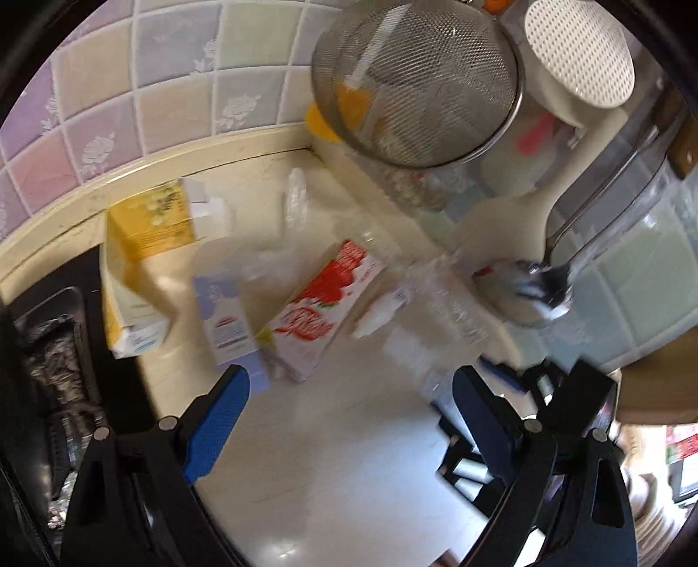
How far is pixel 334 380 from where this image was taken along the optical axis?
228 mm

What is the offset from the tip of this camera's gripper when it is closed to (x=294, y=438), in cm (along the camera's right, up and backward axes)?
(-4.4, -8.3, -6.5)

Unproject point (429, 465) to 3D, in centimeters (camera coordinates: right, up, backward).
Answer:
(7.7, -16.2, -21.1)

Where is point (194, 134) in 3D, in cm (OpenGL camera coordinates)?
(-19.1, 20.2, -25.1)

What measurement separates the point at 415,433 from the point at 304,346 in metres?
0.135

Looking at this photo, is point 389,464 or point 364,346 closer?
point 389,464

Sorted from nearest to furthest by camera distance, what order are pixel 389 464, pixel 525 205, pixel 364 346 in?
pixel 525 205
pixel 389 464
pixel 364 346

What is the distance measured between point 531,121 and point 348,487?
0.321 m

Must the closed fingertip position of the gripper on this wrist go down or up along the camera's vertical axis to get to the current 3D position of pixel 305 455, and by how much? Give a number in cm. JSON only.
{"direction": "down", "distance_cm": 9.7}

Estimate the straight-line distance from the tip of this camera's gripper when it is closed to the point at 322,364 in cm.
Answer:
10.7

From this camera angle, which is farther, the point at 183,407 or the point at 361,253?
the point at 361,253

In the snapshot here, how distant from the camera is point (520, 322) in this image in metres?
0.233

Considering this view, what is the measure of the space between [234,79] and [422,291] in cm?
34.1

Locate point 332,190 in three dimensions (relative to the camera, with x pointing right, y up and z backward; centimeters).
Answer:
(-2.1, 14.0, -34.2)

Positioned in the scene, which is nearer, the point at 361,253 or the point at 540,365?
the point at 540,365

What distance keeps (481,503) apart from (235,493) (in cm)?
18.8

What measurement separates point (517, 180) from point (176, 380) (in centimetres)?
31.8

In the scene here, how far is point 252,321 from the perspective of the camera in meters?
0.230

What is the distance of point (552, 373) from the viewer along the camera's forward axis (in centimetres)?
16.8

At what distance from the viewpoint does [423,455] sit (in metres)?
0.215

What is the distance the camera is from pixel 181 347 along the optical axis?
0.200m

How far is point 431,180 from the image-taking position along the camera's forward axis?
0.213m

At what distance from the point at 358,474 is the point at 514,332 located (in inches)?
8.40

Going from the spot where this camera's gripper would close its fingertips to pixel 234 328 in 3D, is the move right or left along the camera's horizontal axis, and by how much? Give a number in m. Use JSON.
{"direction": "left", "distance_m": 0.085}

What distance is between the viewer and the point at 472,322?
0.930ft

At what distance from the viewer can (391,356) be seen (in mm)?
254

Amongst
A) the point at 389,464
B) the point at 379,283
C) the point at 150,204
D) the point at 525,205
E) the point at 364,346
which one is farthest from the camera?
the point at 379,283
